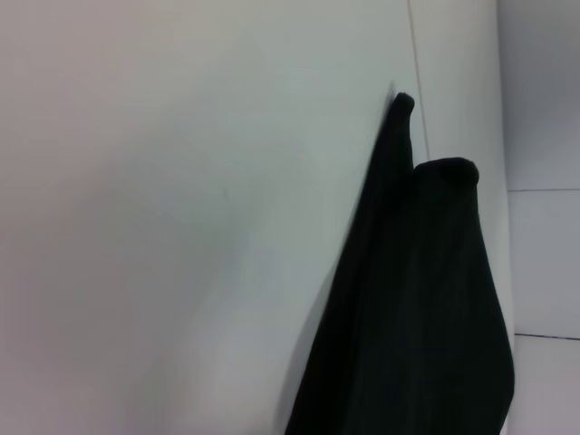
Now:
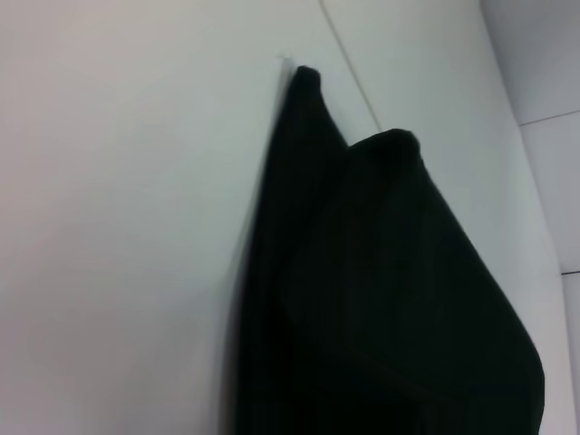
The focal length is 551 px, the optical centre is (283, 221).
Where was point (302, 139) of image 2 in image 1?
[392, 151]
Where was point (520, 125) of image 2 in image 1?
[508, 191]
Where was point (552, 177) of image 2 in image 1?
[526, 244]
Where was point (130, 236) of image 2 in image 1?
[308, 186]
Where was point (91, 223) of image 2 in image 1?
[296, 170]
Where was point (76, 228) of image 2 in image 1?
[290, 170]
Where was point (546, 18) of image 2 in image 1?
[554, 103]
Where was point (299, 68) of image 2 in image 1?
[399, 94]
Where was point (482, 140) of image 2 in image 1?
[483, 195]
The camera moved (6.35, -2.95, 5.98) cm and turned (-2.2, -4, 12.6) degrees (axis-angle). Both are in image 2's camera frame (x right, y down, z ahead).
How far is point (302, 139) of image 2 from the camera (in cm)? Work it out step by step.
In image 1: (392, 151)
Lens distortion: small
With the camera's turn undone = (392, 151) rotated by (2.2, 4, -12.6) degrees = (412, 101)
Disparity in x = 412 − 302 = 110 px
Pixels from centre = 412 − 283 = 129 px
Depth = (focal length × move right − pixels from centre × move ahead) / disparity = (551 × 6.35 − 129 × 5.98) / 110 = (3498.85 − 771.42) / 110 = 2727.43 / 110 = 24.8 cm
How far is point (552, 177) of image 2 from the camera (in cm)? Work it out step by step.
In image 1: (526, 244)
Lens distortion: small
With the camera's turn undone = (526, 244) rotated by (2.2, 4, -12.6) degrees = (570, 164)
Disparity in x = 570 − 552 = 18 px
Pixels from centre = 570 − 283 = 287 px
Depth = (focal length × move right − pixels from centre × move ahead) / disparity = (551 × 6.35 − 287 × 5.98) / 18 = (3498.85 − 1716.26) / 18 = 1782.59 / 18 = 99.0 cm
